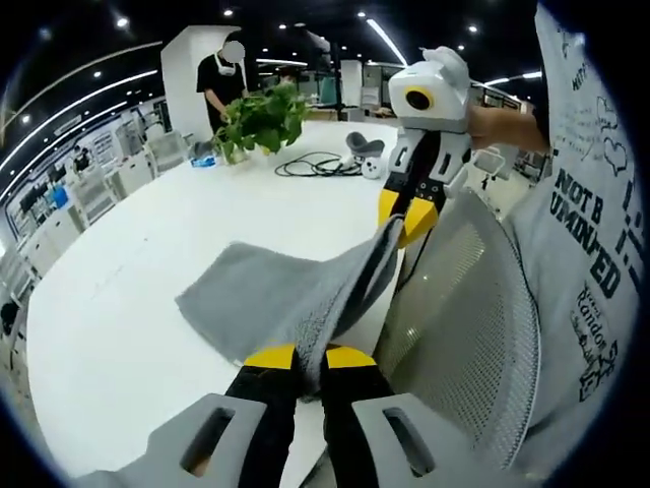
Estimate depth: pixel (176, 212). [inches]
21.5
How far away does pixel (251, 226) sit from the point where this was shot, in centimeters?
46.7
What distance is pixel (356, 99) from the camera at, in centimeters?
565.8
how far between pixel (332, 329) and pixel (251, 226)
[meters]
0.409
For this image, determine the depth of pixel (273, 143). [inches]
26.4
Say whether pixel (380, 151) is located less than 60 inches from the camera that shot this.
Yes
